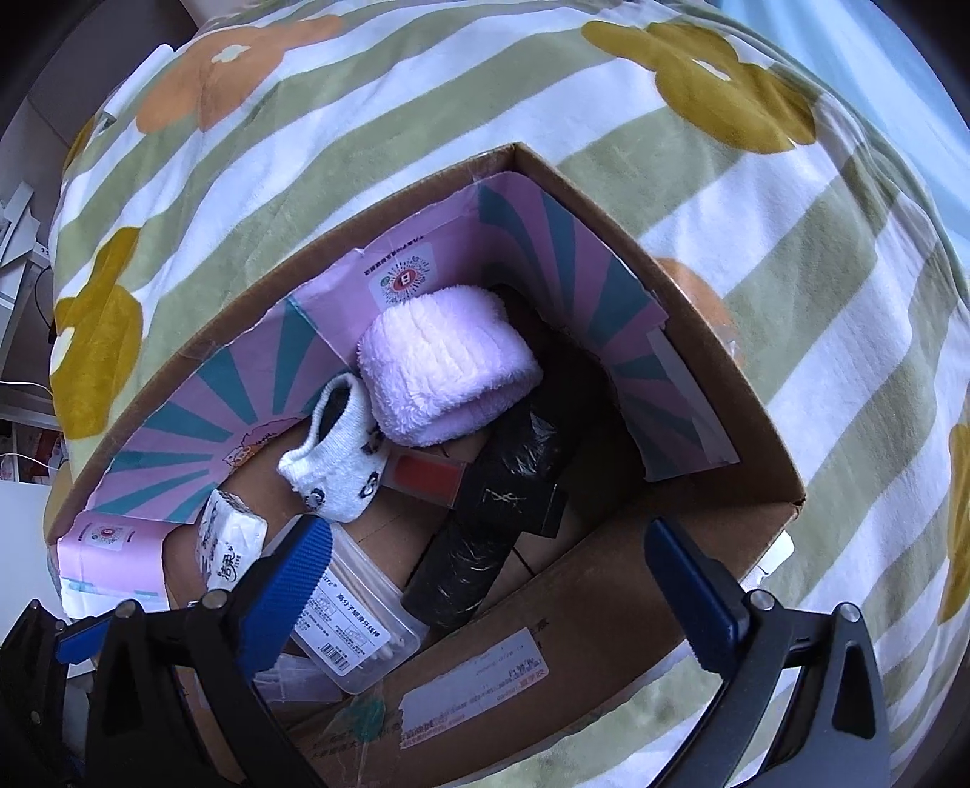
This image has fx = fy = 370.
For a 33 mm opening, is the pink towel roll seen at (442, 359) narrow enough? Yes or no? No.
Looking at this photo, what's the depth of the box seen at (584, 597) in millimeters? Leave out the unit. 126
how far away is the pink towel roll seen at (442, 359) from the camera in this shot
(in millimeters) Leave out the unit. 135
